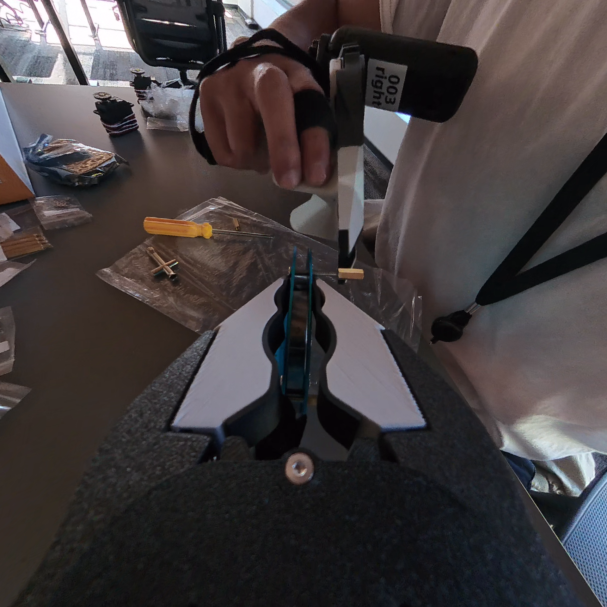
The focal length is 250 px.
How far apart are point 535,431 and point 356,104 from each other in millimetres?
315

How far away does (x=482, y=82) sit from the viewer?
209 millimetres

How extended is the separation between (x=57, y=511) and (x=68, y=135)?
1.549ft

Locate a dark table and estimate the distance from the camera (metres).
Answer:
(82, 328), 0.217 metres

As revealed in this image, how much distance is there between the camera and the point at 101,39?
2655 millimetres

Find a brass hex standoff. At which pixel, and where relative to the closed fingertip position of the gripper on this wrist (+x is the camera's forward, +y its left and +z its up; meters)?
(351,273), offset (0.029, -0.034, 0.007)

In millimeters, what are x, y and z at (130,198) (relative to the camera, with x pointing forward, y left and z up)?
(314, 213, 129)

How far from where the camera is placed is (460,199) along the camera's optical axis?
0.796 ft

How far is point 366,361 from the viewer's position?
3.21 inches

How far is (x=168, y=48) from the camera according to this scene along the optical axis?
160.1cm

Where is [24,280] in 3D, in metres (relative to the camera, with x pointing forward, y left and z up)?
(0.233, 0.256, 0.021)

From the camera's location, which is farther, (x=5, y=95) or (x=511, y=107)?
(x=5, y=95)

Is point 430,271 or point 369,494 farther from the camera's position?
point 430,271

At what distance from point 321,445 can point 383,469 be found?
0.532 feet

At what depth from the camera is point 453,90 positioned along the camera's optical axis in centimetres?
18.5

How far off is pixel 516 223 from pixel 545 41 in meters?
0.120

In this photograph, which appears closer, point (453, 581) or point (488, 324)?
point (453, 581)

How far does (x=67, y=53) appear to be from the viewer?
1.722 meters

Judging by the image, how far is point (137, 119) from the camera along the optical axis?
424mm
